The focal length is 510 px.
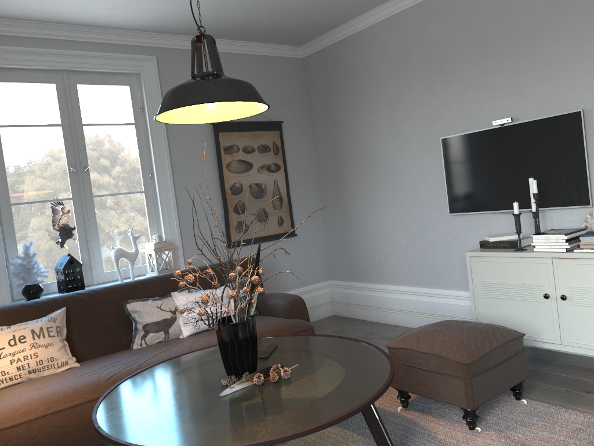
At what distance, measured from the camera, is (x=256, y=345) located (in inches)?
89.4

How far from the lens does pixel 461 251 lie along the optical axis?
404 cm

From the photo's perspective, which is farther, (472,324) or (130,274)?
(130,274)

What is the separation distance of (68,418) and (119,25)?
287cm

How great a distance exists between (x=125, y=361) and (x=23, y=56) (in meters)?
2.32

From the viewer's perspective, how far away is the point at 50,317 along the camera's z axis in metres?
3.06

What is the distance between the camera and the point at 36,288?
3546mm

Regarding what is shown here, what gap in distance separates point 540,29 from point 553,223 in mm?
1265

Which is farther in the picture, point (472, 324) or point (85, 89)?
point (85, 89)

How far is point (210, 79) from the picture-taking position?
2070 mm

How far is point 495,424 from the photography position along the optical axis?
2.56 metres

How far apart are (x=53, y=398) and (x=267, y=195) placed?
8.94 ft

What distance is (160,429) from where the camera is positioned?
186cm

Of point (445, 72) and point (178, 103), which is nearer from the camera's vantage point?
point (178, 103)

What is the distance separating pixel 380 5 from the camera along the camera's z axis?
4251mm

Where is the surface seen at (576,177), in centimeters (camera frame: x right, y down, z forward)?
(176, -27, 324)

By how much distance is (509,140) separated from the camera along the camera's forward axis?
3564 millimetres

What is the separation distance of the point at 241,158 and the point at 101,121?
1.24 m

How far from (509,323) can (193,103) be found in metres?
2.38

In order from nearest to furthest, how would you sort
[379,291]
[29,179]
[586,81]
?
[586,81]
[29,179]
[379,291]

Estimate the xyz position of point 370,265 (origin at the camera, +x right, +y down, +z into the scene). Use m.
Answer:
(0.70, 0.43, 4.85)

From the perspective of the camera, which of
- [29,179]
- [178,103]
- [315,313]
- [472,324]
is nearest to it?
[178,103]

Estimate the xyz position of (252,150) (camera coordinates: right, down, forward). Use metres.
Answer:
(-0.42, -0.65, 4.79)
